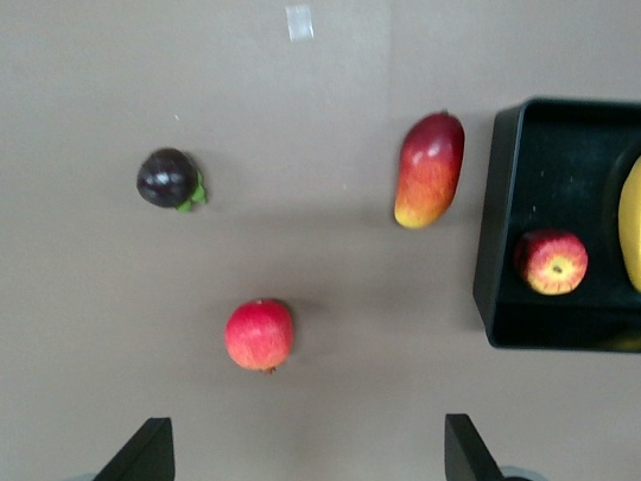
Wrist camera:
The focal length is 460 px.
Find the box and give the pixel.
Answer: (494, 235)
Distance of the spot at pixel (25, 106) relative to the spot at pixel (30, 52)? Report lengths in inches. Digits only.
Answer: 2.2
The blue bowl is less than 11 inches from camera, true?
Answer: Not in this picture
